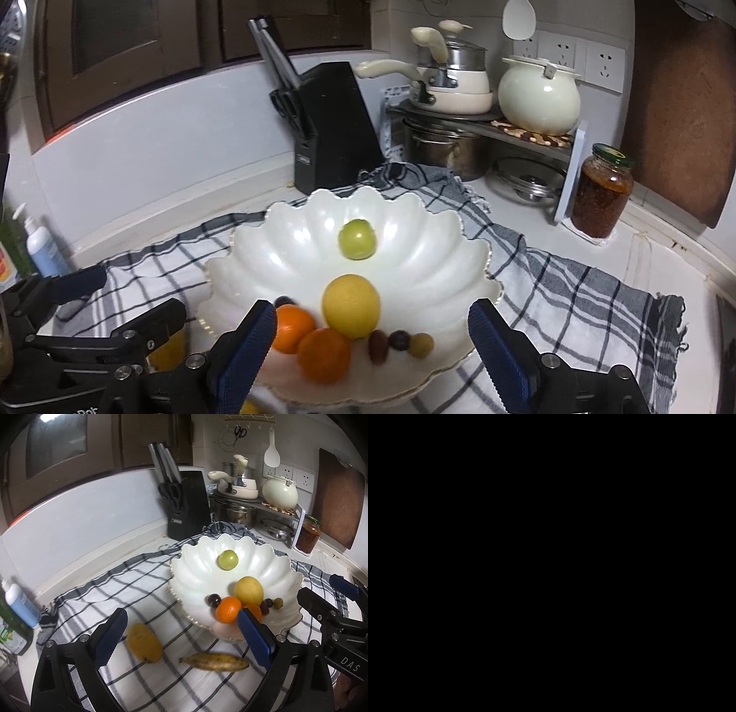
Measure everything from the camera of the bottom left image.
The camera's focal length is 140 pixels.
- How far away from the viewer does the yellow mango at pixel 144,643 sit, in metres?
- 0.185m
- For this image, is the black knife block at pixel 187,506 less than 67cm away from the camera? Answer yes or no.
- yes
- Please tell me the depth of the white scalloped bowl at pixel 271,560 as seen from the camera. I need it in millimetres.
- 308mm
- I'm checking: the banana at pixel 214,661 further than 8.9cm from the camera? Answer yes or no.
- yes
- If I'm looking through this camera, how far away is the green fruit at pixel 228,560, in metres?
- 0.319m
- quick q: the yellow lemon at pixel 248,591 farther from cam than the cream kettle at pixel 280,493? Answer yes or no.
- no
